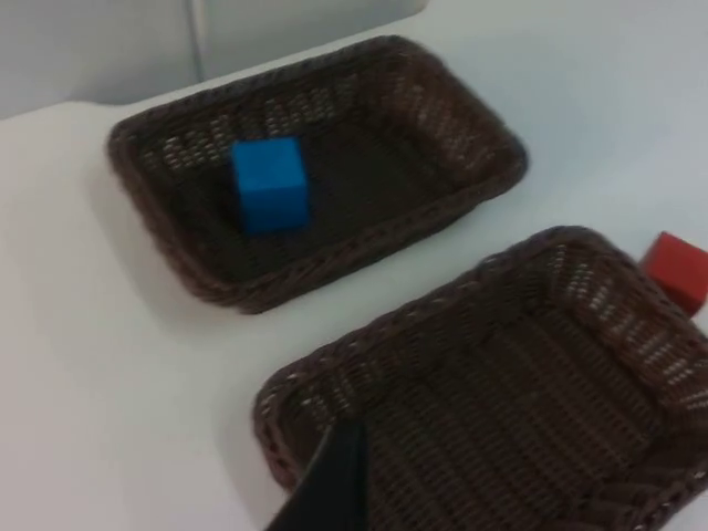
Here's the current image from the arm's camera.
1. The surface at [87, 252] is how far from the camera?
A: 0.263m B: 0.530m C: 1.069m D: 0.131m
B
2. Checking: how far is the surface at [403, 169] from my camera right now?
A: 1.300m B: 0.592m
B
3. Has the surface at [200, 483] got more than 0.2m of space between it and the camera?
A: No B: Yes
B
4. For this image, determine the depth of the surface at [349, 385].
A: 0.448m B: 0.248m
A
